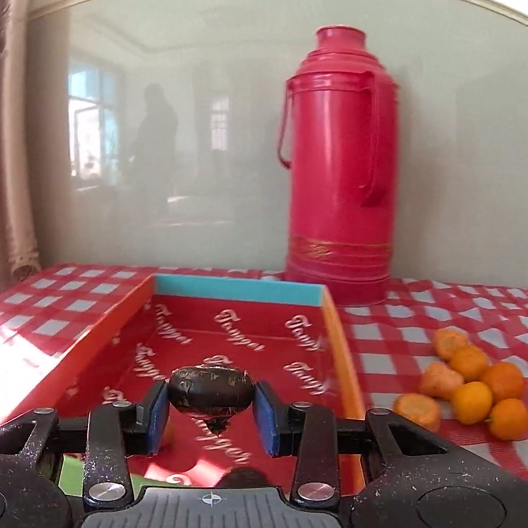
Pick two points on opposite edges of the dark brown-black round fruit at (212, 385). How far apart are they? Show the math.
Real size ≈ 2.3 cm
Endpoints: (194, 415), (225, 366)
Apparent size = √((225 - 194)² + (415 - 366)²) = 58 px
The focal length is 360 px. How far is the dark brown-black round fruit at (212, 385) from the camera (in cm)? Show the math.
Depth = focal length · real size / apparent size = 360 · 2.3 / 58 = 14.3 cm
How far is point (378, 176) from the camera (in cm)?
33.2
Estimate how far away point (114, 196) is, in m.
0.589
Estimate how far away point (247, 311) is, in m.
0.336
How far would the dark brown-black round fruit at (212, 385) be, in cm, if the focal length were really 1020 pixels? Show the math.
Depth = focal length · real size / apparent size = 1020 · 2.3 / 58 = 40.4 cm
